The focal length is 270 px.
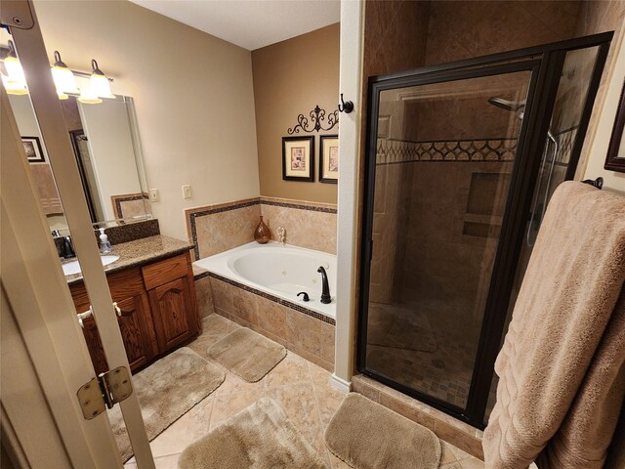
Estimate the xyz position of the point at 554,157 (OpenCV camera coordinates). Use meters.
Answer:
(0.97, -0.31, 1.08)

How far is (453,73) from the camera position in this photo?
1.15 m

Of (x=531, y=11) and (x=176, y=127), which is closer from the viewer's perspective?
(x=531, y=11)

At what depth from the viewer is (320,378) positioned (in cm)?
191

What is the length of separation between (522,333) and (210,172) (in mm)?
2644

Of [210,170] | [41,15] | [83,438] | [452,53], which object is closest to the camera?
[83,438]

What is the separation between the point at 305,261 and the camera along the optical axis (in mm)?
2848

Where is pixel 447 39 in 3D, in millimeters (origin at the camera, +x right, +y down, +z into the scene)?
(1024, -1474, 2039)

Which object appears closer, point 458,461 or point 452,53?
point 458,461

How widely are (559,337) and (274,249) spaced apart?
2622 mm

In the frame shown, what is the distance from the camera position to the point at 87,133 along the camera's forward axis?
1.90 meters

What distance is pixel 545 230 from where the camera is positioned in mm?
775

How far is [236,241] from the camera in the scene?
9.90 feet

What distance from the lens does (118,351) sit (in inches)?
22.7

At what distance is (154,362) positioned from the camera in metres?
2.02

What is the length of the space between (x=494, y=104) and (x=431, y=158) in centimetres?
64

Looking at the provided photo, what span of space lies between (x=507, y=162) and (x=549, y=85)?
0.77 metres

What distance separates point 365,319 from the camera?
1.69m

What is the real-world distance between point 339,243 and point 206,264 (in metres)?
1.60

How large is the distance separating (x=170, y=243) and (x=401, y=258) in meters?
1.85

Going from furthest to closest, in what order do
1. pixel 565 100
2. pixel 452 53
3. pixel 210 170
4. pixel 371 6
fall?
pixel 210 170 → pixel 452 53 → pixel 371 6 → pixel 565 100

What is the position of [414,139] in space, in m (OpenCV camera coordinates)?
(0.78, -0.73, 2.07)

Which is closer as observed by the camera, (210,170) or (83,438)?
(83,438)
